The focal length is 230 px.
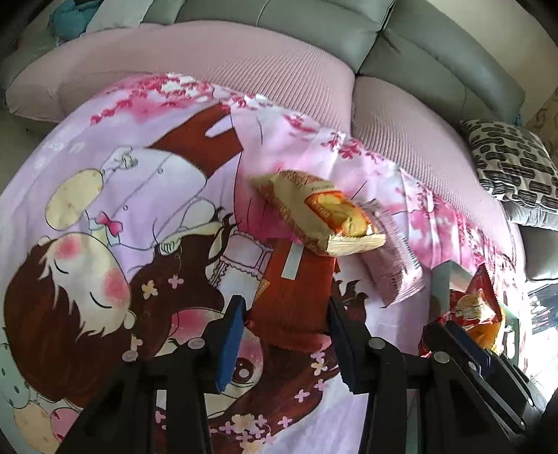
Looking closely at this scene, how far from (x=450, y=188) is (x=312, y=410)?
435 millimetres

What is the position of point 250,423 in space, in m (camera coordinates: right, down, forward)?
(-0.021, 0.132, 0.109)

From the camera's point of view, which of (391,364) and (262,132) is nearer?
(391,364)

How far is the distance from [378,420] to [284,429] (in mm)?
119

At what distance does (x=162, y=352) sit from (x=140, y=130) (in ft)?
0.684

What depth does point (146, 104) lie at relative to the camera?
214mm

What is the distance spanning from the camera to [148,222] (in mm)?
150

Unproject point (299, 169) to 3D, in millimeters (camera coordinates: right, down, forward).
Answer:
(20, -57, 219)

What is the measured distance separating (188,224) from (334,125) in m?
0.301

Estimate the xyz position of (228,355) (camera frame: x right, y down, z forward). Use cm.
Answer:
(-2.0, 4.9, 7.6)

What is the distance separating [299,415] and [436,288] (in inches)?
7.42

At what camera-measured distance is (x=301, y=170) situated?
0.722ft

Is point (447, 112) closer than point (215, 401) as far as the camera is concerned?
No

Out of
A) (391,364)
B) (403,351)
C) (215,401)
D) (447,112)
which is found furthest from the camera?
(447,112)

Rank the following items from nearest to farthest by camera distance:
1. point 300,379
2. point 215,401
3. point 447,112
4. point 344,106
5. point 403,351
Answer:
point 215,401 → point 300,379 → point 403,351 → point 344,106 → point 447,112

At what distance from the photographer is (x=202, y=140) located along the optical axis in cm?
20.0

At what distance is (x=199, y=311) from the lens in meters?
0.140

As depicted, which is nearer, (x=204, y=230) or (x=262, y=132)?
(x=204, y=230)

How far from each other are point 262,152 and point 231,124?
0.054 m

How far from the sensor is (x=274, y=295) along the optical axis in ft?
0.378

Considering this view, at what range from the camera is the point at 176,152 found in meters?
0.183

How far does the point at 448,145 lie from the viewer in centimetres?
43.3

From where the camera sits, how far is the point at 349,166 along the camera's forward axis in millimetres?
250
